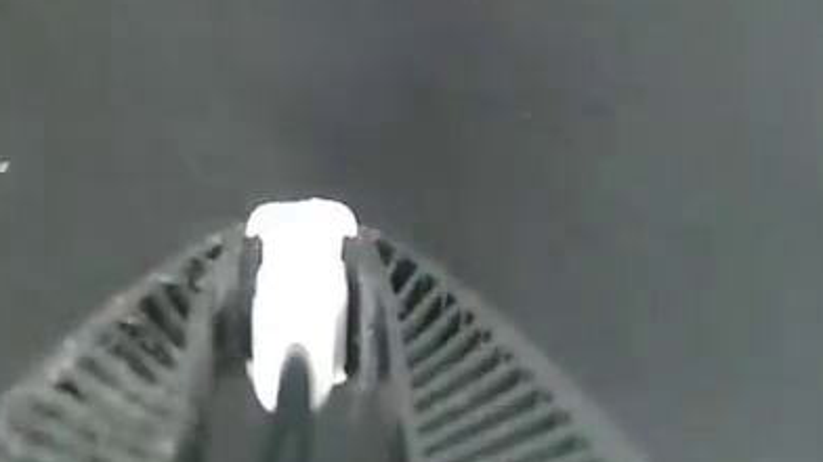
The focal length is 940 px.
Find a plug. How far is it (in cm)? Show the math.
Location: (301, 295)
Edge pixels: (252, 304), (347, 304)
Apparent span = 347 - 252 = 95 px
True span: about 1.2 cm
Depth = focal length * true span / apparent span = 940 * 1.2 / 95 = 11.9 cm
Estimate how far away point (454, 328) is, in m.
0.108
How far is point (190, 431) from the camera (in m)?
0.091
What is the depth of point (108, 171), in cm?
19.1
